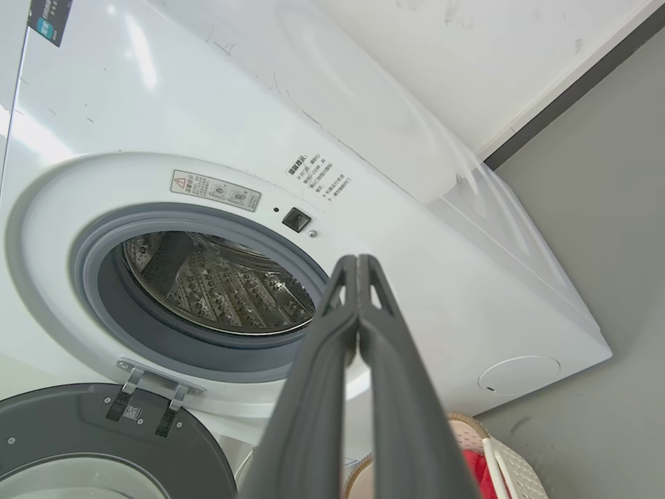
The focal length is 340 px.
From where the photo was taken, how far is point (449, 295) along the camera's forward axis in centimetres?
37.8

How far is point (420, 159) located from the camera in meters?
0.41

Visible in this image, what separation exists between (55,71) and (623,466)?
0.72 metres

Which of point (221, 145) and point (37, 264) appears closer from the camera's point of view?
point (221, 145)

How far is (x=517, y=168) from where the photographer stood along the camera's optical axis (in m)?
0.85

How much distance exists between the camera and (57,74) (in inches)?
10.17

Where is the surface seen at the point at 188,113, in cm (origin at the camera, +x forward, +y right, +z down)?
(26.8, -11.1, -10.6)

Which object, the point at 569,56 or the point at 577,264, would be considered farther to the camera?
the point at 569,56

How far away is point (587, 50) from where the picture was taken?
0.70 meters

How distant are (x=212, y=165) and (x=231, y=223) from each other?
6.6 centimetres

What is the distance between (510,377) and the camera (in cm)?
48.3

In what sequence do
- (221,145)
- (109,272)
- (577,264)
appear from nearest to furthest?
(221,145) → (109,272) → (577,264)

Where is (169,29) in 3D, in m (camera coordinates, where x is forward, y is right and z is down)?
(0.231, -0.111, -0.150)

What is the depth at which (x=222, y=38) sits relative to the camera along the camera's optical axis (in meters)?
0.25

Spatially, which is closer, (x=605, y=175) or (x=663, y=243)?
(x=663, y=243)

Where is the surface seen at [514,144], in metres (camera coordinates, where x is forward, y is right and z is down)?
(0.865, 0.482, -0.279)

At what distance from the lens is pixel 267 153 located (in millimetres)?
283

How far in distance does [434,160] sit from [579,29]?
0.57m

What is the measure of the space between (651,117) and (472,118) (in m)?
0.36

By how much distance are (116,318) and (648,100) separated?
1015mm

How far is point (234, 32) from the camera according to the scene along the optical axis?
27.3 centimetres

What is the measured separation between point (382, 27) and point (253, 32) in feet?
1.78

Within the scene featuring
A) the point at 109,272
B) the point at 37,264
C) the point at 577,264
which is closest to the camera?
the point at 37,264
